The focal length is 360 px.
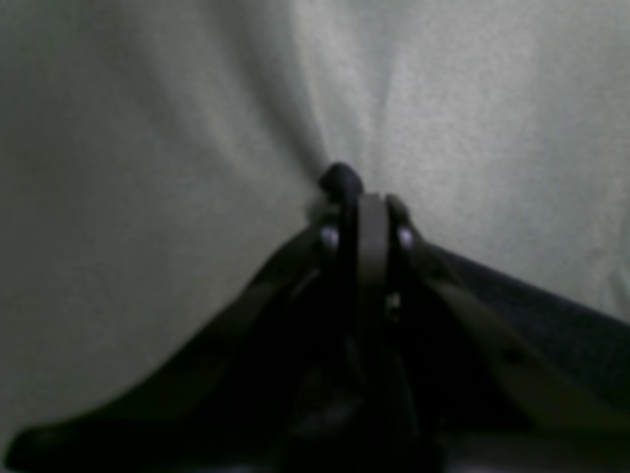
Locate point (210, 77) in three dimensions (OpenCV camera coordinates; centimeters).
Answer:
(-3.6, -5.6, 13.1)

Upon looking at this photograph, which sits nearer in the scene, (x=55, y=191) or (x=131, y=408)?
(x=131, y=408)

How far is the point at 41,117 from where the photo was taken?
5.20 inches

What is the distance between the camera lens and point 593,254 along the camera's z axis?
107 mm

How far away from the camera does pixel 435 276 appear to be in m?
0.086

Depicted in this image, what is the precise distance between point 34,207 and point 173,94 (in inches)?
2.27

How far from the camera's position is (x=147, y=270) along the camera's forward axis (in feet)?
0.387

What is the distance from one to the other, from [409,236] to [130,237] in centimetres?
8.8

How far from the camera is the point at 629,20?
0.408 ft

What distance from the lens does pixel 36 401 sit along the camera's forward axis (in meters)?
0.113

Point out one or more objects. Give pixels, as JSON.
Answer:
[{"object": "hem", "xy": [587, 335]}]

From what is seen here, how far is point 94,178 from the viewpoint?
126 millimetres

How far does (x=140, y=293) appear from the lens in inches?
4.59

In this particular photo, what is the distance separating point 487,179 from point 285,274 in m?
0.077

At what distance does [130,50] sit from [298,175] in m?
0.077

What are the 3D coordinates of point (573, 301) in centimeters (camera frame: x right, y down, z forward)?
(8.0, 2.0, 10.2)

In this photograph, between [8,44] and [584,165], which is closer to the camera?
[584,165]

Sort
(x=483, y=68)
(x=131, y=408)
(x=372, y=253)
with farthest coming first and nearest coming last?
(x=483, y=68) > (x=372, y=253) > (x=131, y=408)
